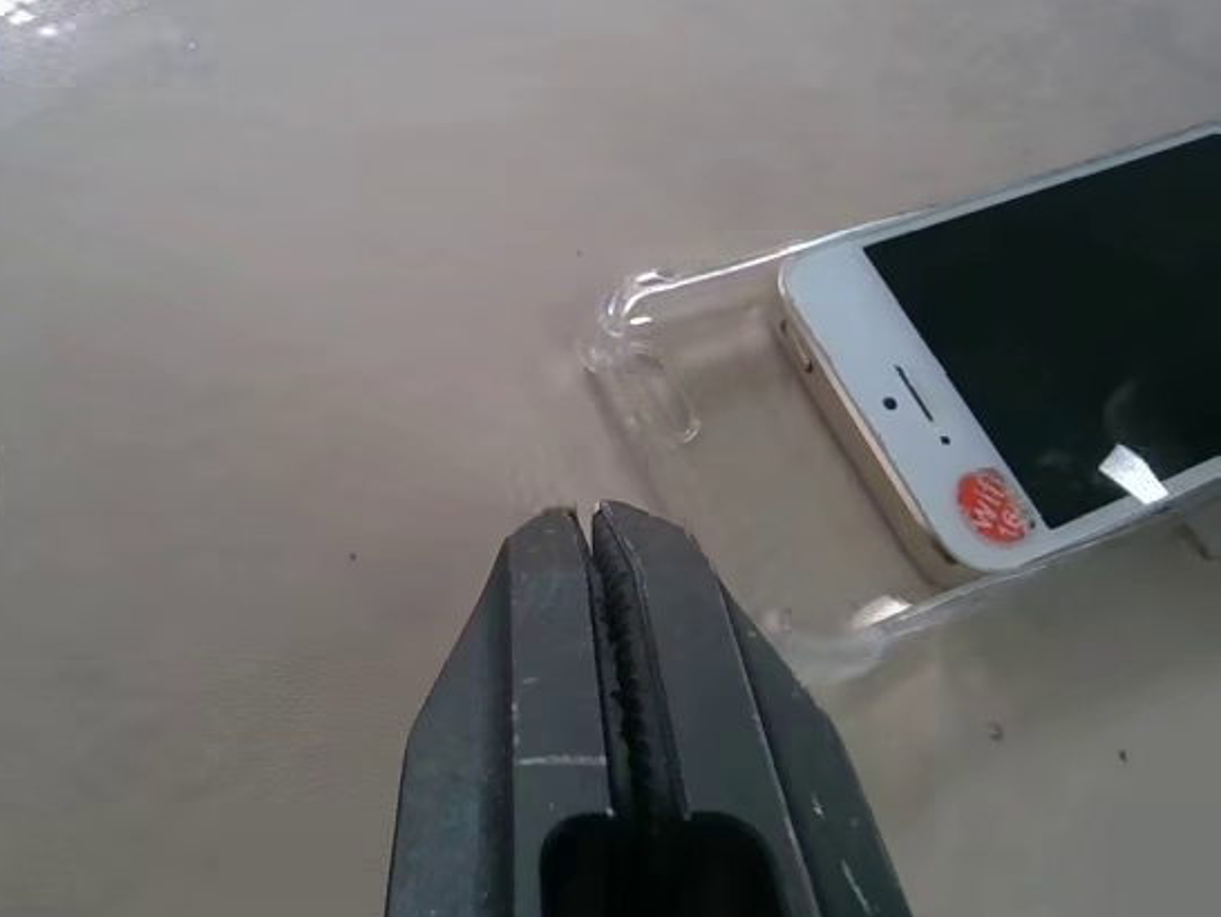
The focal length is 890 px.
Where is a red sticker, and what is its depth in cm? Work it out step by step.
Pixel: (989, 508)
Edge pixels: (970, 474), (1011, 544)
Size in pixels = √((1011 − 970)² + (544 − 474)²) = 81 px
Actual size ≈ 1.1 cm
Depth = focal length × actual size / size in pixels = 890 × 1.1 / 81 = 12.1 cm
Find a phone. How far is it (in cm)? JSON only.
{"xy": [1005, 352], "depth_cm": 13.1}
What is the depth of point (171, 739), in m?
0.101
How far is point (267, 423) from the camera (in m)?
0.118
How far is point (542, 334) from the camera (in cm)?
13.2
